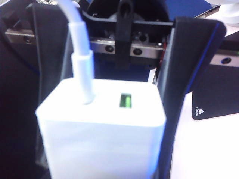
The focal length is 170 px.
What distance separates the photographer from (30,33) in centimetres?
12.7

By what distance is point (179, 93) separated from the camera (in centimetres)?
7.9

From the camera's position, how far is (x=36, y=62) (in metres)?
0.35

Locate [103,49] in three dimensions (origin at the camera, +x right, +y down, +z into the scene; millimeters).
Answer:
(-14, -29, 122)

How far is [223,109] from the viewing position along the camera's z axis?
42.6cm

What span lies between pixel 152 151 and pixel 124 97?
0.074 ft

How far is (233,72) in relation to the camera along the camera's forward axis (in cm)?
47.8

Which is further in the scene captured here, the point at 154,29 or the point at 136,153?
the point at 154,29

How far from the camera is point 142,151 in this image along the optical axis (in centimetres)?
6.1

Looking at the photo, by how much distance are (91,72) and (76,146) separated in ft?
0.09

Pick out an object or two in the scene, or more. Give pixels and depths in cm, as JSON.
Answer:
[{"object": "white charger", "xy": [101, 126], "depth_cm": 5.7}]

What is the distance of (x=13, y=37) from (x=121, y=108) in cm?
11.5

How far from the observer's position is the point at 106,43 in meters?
0.12

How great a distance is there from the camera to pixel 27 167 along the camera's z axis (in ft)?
0.97

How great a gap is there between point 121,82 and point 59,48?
3.9cm

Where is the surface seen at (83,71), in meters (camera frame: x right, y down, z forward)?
(-0.015, -0.007, 0.062)

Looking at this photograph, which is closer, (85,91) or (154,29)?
(85,91)

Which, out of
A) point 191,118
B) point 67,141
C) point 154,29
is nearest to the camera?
point 67,141
